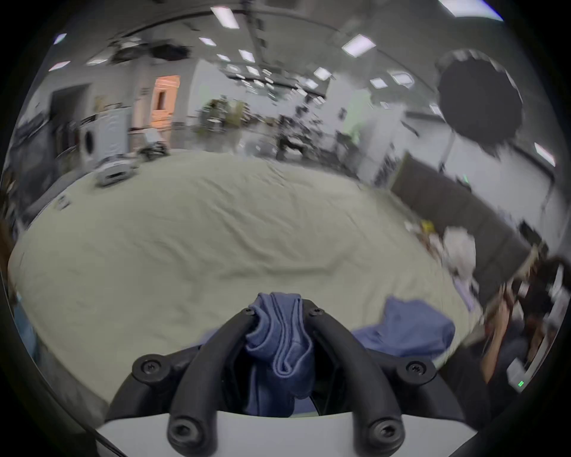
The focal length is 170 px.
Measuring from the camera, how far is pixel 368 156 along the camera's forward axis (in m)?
2.922

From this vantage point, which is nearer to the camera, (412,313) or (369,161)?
(412,313)

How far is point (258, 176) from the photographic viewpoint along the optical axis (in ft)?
2.307

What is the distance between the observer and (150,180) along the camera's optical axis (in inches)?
19.15

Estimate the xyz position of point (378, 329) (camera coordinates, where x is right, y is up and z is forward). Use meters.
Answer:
(0.163, -0.178, 0.234)

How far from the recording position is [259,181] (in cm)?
66.1

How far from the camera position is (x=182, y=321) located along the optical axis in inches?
7.55

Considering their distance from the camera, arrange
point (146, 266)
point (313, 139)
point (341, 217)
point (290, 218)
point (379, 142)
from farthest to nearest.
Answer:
point (313, 139)
point (379, 142)
point (341, 217)
point (290, 218)
point (146, 266)

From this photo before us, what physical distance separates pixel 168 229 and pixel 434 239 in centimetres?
104.1

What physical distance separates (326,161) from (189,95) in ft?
18.231

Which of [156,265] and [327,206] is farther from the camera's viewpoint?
[327,206]

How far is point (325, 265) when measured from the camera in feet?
1.183

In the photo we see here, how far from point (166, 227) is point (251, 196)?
28.7cm

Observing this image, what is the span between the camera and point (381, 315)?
27.4 cm

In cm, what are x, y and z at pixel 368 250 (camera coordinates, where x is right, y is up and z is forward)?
(23.9, -6.3, 45.0)

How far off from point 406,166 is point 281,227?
3.802 feet

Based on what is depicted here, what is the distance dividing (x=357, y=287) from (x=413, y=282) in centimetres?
21.9

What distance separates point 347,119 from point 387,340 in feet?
15.014

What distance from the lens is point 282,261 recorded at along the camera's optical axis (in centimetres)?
34.2

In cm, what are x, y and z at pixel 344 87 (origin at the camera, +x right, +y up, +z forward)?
(196.5, 476.4, 412.5)

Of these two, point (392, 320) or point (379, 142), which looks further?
point (379, 142)

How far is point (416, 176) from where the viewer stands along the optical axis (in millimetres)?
901

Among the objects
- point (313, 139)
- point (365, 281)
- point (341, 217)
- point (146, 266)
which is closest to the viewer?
point (146, 266)
